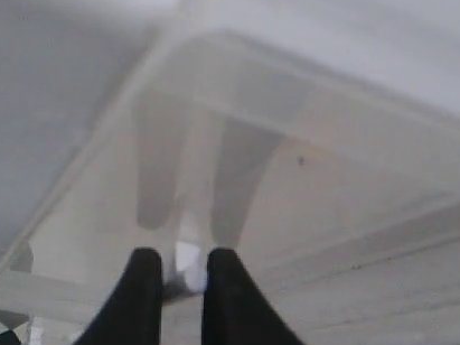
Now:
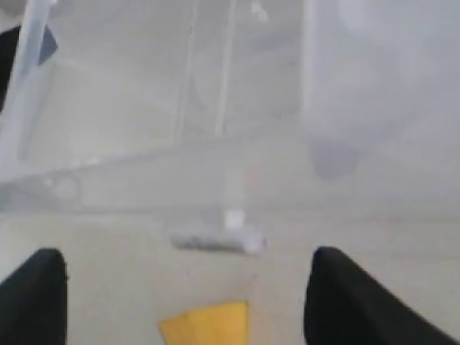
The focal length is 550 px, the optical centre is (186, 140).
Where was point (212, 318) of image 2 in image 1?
out of view
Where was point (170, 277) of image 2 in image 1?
out of view
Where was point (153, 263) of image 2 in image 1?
out of view
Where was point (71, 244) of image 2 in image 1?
out of view
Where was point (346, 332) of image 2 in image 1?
on the gripper
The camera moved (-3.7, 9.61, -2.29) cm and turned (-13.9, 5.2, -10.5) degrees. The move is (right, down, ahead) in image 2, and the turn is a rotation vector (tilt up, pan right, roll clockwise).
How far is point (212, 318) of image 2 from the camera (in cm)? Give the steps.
Same point in image 1: out of view, so can't triangulate
Estimated depth ≈ 32.6 cm
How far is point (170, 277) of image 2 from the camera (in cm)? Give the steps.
Same point in image 1: out of view, so can't triangulate
Estimated depth ≈ 43.5 cm
